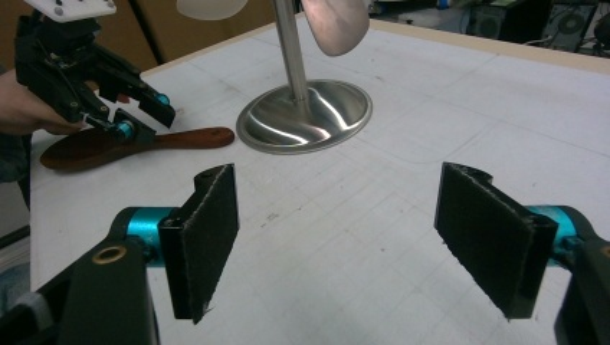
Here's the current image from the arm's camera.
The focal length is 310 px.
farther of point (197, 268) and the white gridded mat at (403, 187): The white gridded mat at (403, 187).
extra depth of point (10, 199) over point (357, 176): 115.7 centimetres.
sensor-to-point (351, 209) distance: 22.8 centimetres.
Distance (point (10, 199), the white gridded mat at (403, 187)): 183.9 centimetres.
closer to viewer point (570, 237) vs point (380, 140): Point (570, 237).
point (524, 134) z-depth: 25.9 centimetres.
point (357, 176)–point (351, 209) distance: 3.5 centimetres.
